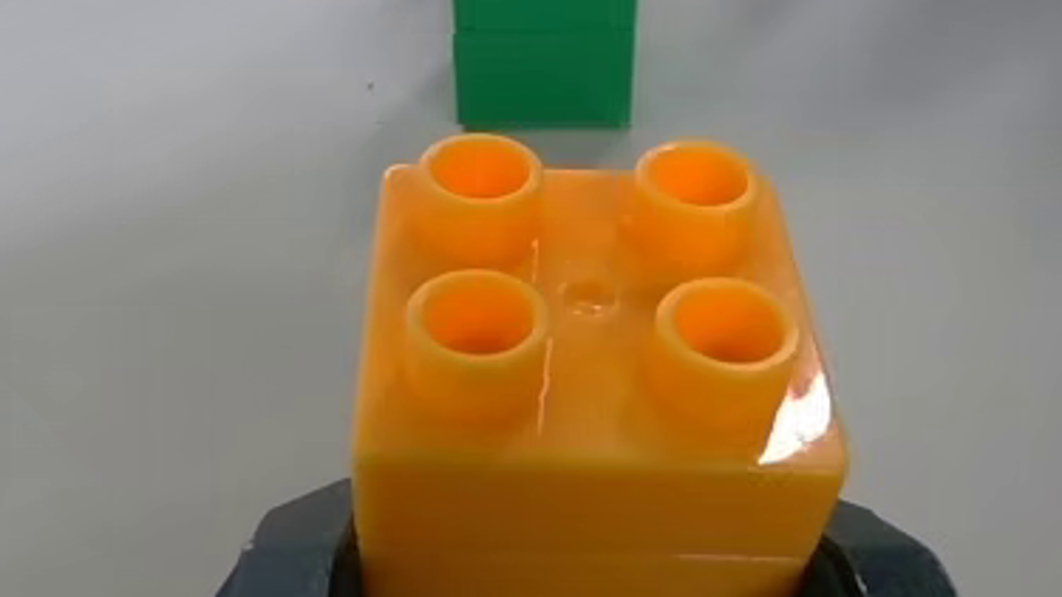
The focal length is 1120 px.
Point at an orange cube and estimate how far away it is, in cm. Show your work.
Position in the image: (598, 471)
Endpoints: (355, 434), (842, 445)
Span in the image = √((842 − 355)² + (445 − 434)²) = 487 px
True span ≈ 3.3 cm
Depth = focal length × true span ÷ span in the image = 1120 × 3.3 ÷ 487 = 7.6 cm
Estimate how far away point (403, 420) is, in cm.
7.5
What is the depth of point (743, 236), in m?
0.086
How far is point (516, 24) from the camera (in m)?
0.192
